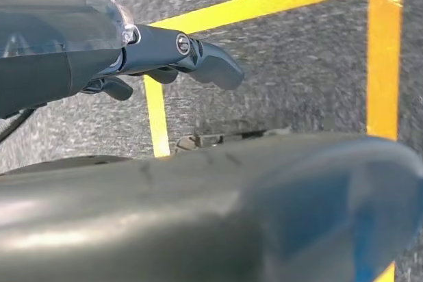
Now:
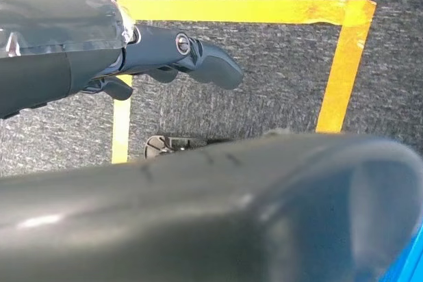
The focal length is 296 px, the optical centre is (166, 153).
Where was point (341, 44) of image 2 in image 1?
[373, 9]
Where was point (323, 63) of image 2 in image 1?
[357, 33]
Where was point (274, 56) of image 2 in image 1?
[301, 40]
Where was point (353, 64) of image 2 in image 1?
[393, 25]
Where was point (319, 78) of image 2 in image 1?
[357, 49]
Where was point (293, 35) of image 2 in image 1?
[316, 14]
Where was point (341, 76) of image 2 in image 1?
[382, 41]
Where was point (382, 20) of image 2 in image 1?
out of view
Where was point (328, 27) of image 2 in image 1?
out of view
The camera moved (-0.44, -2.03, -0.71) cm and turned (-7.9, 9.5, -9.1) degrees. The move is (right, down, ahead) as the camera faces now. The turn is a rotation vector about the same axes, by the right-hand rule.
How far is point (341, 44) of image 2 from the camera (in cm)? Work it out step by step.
Match in image 1: (373, 9)
Lens distortion: small
Without the rotation = (373, 9) rotated by (7.9, -9.5, 9.1) degrees = (340, 4)
Parallax in y = 4 − 44 = -40 px
Pixels from centre = 4 − 153 = -149 px
Depth = (focal length × move down − pixels from centre × move ahead) / parallax = (296 × (-2.03) − (-149) × (-0.71)) / (-40) = (-600.88 − 105.79) / (-40) = -706.67 / (-40) = 17.7 cm
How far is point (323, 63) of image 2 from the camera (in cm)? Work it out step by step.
Match in image 1: (357, 33)
Lens distortion: small
Without the rotation = (357, 33) rotated by (7.9, -9.5, 9.1) degrees = (321, 24)
Parallax in y = 24 − 63 = -39 px
Pixels from centre = 24 − 153 = -129 px
Depth = (focal length × move down − pixels from centre × move ahead) / parallax = (296 × (-2.03) − (-129) × (-0.71)) / (-39) = (-600.88 − 91.59) / (-39) = -692.47 / (-39) = 17.8 cm
